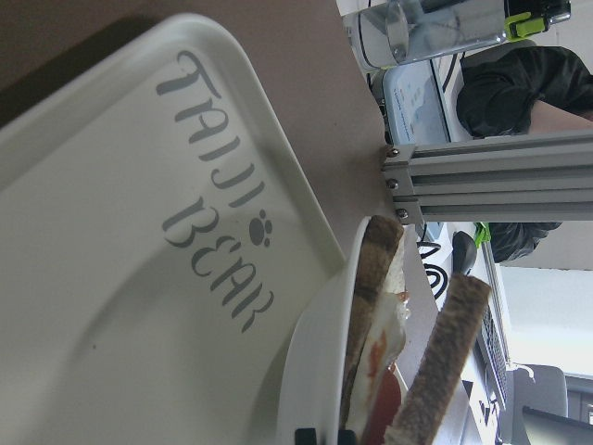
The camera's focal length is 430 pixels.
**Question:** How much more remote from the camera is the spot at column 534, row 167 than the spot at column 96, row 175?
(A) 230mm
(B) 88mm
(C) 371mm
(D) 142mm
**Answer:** D

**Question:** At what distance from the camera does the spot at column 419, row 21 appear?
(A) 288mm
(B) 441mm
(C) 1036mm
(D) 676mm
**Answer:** B

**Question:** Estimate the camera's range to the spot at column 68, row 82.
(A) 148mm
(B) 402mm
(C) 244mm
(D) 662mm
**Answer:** A

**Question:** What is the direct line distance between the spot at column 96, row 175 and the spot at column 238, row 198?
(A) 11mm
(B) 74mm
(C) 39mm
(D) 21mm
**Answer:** B

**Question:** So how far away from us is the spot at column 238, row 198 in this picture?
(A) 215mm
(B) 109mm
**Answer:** A

